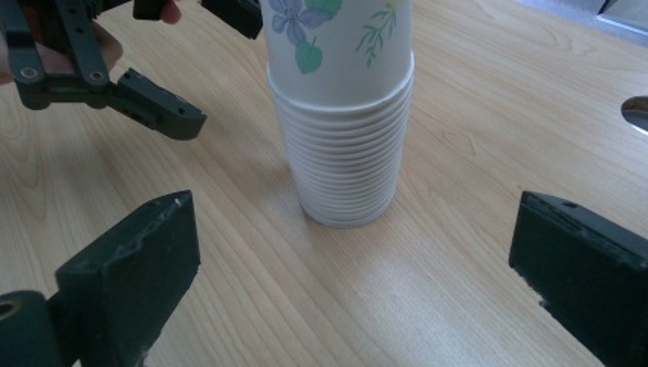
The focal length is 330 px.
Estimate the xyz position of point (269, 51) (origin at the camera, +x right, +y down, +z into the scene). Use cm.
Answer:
(-2.3, -5.7, 14.2)

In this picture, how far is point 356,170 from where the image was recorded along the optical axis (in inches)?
6.90

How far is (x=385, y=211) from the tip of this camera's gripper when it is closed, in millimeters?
126

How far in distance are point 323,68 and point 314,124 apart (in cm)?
2.8

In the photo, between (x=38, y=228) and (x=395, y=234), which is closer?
(x=395, y=234)

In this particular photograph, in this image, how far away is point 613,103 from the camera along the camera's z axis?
272 millimetres

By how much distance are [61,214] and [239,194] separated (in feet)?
0.461

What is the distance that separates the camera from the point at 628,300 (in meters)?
0.061

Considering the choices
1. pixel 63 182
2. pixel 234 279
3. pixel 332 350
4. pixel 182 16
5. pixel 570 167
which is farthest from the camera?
pixel 182 16

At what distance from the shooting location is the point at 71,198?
0.265 m

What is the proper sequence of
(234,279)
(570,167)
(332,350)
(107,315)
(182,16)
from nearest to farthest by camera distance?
1. (107,315)
2. (332,350)
3. (234,279)
4. (570,167)
5. (182,16)

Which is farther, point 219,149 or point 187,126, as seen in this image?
point 219,149

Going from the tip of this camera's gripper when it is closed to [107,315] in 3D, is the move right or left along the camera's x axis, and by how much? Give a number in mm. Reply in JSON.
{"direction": "left", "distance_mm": 46}

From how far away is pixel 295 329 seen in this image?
7.59 inches

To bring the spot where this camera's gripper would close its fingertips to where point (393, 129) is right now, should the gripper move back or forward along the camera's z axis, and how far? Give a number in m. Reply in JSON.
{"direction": "forward", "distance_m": 0.052}

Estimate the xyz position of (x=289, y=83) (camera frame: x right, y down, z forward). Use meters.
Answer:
(-0.014, -0.043, 0.142)

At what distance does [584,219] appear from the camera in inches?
2.84

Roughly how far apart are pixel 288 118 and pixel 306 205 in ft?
0.268

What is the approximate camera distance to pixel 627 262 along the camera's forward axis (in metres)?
0.061

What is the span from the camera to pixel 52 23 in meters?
0.152

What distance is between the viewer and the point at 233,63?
35.1cm

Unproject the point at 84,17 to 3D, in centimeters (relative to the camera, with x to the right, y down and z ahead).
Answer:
(-10.9, -7.6, 15.1)

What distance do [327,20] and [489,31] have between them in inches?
11.96

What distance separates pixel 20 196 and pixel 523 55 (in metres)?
0.463

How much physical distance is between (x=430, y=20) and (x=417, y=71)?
90mm

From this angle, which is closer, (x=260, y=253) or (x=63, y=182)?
(x=260, y=253)

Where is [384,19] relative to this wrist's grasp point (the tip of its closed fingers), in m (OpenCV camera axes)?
(0.013, -0.066, 0.008)
